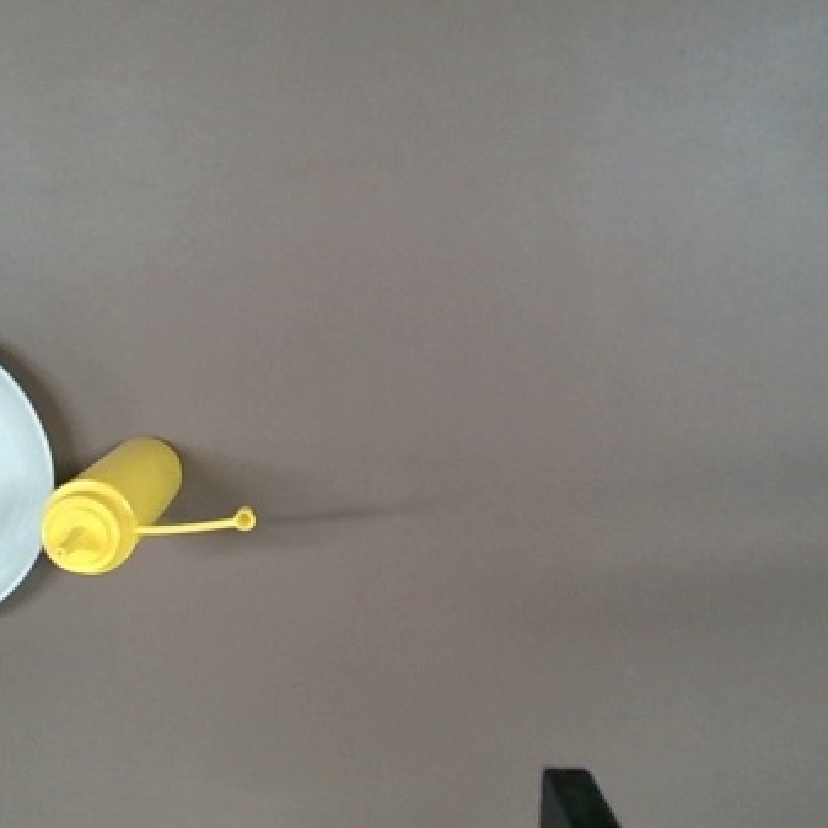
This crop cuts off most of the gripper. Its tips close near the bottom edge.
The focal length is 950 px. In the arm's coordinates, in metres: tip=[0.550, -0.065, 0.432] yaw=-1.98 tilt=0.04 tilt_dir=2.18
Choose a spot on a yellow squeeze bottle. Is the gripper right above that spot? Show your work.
Yellow squeeze bottle: at (111, 507)
Going straight down, the gripper lands at: (323, 435)
Offset right in the picture ~ -0.096 m
Offset up in the picture ~ -0.011 m
Picture right, in the arm's axes = (cos(yaw), sin(yaw)) = (cos(-1.98), sin(-1.98)) = (-0.398, -0.917)
Picture up, in the arm's axes = (-sin(yaw), cos(yaw)) = (0.917, -0.398)
Move = offset right * picture right + offset up * picture up = -0.096 * (-0.398, -0.917) + (-0.011) * (0.917, -0.398) = (0.028, 0.092) m
Target = tip + move = (0.550, -0.065) + (0.028, 0.092) = (0.578, 0.027) m
Distance to move = sqrt(0.028**2 + 0.092**2) = 0.096 m
Lined up (within 0.02 m)? 0.096 >= 0.02, so no
